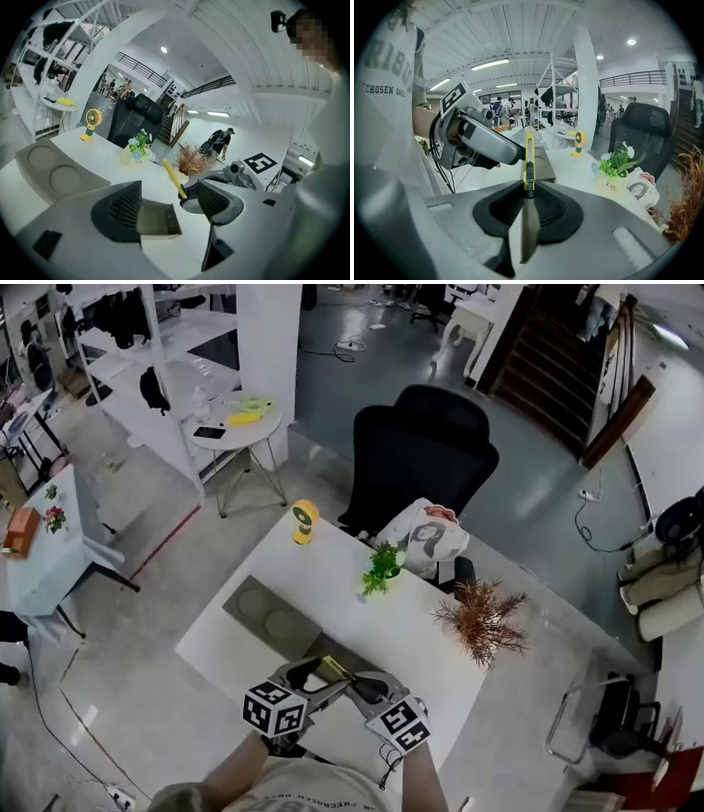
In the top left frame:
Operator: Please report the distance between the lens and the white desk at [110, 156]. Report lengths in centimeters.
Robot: About 33.1 centimeters.
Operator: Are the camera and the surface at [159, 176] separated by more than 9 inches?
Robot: Yes
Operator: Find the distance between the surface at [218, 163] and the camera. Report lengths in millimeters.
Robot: Close to 2408 millimeters.
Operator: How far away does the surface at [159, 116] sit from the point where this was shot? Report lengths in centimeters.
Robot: Depth: 81.0 centimeters.
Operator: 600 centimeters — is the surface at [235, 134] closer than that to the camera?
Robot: Yes
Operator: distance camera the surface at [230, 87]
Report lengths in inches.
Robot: Approximately 75.9 inches.
